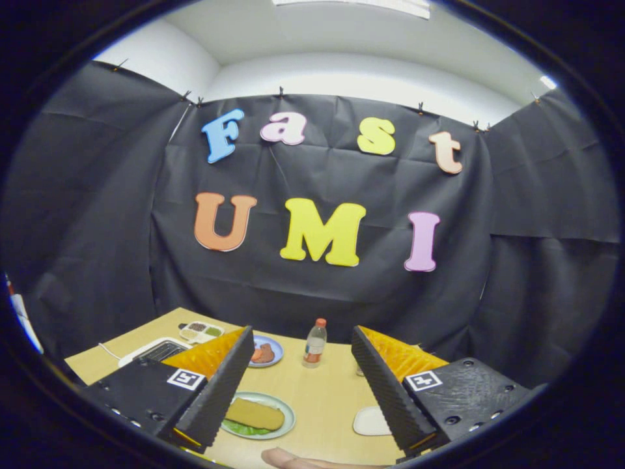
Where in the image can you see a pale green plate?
(288, 417)

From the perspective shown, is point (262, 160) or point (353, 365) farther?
point (262, 160)

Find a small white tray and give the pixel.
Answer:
[371, 421]

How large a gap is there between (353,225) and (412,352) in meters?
0.864

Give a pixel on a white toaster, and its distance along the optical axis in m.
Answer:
(155, 352), 0.306 m

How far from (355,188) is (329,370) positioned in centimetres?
87.4

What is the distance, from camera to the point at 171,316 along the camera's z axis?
28.80 inches

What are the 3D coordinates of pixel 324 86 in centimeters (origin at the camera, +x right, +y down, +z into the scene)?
(8.3, -108.0, 100.6)

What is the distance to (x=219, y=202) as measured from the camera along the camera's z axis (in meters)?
0.965

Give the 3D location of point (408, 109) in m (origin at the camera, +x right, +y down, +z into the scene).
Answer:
(0.583, -0.866, 0.942)

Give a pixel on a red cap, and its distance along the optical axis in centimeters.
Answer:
(321, 322), 58.3 centimeters

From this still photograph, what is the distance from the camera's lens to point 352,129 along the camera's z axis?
94.8cm

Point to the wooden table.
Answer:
(322,397)

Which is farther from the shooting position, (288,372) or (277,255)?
(277,255)

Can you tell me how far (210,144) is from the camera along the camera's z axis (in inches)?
38.90

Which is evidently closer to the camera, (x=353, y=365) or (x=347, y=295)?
(x=353, y=365)

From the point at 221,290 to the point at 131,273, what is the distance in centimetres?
52.9

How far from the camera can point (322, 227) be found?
0.943 m

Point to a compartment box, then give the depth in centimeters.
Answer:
(202,332), 66.3 centimeters

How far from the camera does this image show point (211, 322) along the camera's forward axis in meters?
0.796

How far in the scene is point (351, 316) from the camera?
906 millimetres

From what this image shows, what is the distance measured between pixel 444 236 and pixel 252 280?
0.966 m

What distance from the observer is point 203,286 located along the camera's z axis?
927 millimetres
